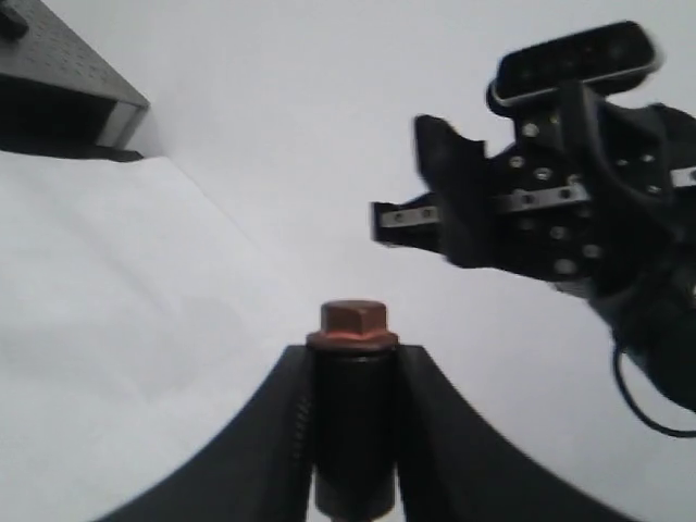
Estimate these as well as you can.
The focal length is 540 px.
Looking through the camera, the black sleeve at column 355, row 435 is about 11 cm away.
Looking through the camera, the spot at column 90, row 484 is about 32 cm away.
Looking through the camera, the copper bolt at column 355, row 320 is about 11 cm away.
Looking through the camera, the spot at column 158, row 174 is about 71 cm away.
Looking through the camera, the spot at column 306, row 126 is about 69 cm away.
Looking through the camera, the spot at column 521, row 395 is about 65 cm away.
